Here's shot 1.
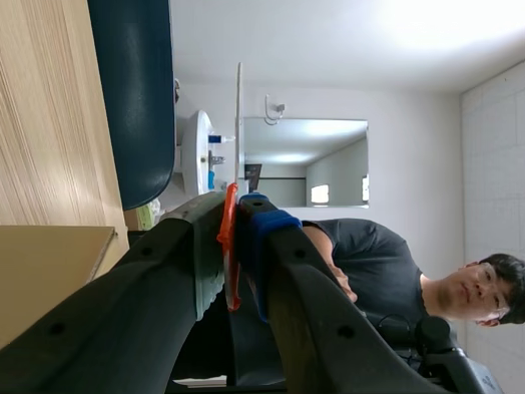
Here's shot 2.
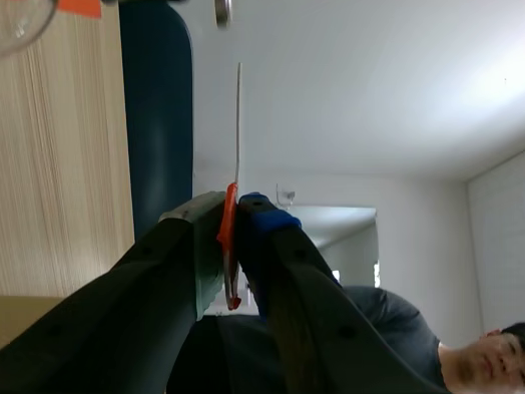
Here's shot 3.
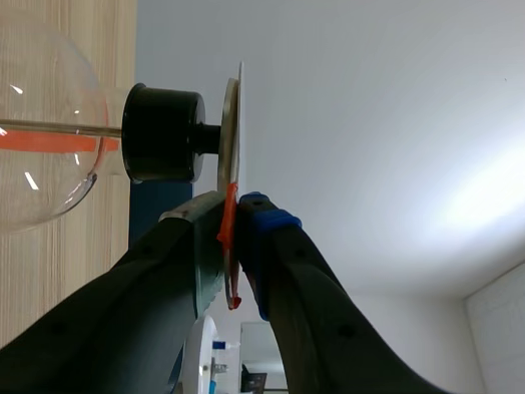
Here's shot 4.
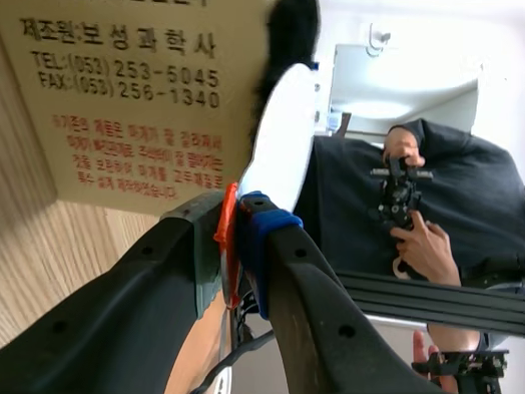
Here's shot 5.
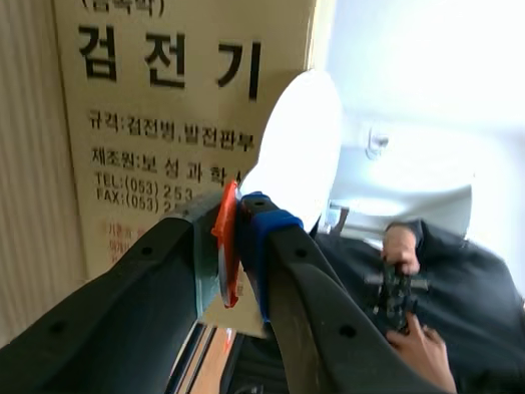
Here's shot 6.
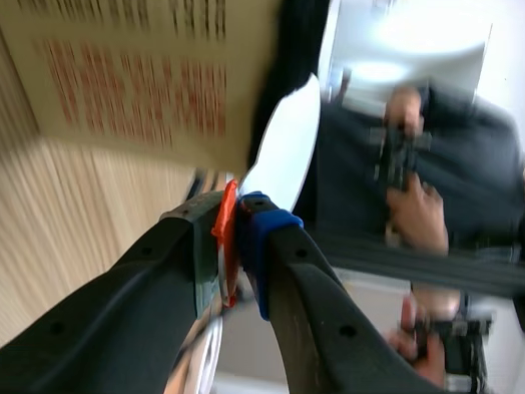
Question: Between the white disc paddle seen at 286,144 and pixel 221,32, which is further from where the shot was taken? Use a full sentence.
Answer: Checking pixel 221,32 against the white disc paddle seen at 286,144, the farther from the camera turns out to be the white disc paddle seen at 286,144.

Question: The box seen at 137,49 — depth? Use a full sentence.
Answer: From where the picture was taken, the box seen at 137,49 is about 0.4 feet away.

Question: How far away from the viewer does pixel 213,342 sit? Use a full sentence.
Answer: Pixel 213,342 is at a depth of 2.3 feet.

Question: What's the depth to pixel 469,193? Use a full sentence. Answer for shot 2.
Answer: Relative to the camera, pixel 469,193 sits at a depth of 9.3 feet.

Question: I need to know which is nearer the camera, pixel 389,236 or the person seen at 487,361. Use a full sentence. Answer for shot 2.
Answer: Of the person seen at 487,361 and pixel 389,236, the one nearer the lens is the person seen at 487,361.

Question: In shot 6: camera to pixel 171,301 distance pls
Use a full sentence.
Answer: The picture puts pixel 171,301 at a depth of 0.3 feet.

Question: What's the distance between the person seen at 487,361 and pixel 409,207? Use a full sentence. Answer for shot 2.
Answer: The estimated distance from pixel 409,207 to the person seen at 487,361 is 6.8 feet.

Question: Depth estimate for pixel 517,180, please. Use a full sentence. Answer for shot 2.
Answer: From where the picture was taken, pixel 517,180 is about 7.7 feet away.

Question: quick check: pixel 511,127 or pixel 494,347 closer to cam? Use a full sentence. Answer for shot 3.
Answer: Weighing pixel 511,127 against pixel 494,347 for camera distance, the nearer is pixel 511,127.

